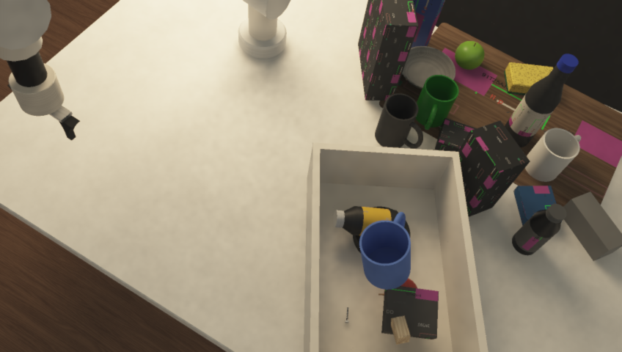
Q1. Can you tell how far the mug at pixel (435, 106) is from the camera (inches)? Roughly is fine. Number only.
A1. 42

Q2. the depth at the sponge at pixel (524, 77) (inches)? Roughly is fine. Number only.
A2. 47

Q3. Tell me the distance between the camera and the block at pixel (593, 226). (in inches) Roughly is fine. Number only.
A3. 39

